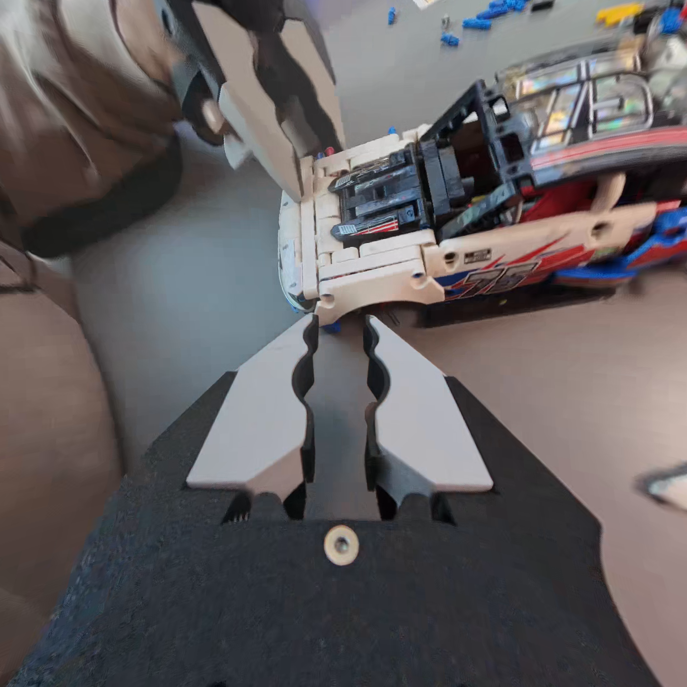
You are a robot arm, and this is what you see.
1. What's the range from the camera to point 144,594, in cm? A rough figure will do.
4 cm
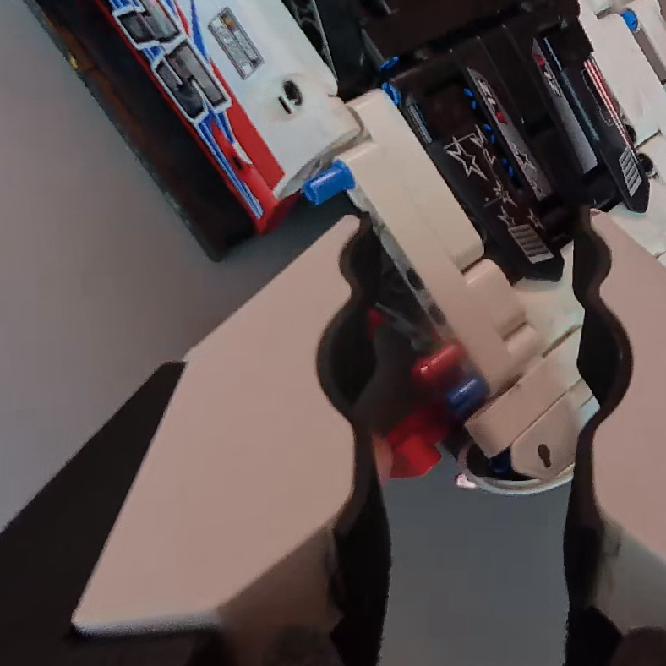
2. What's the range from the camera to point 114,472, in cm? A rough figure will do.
9 cm
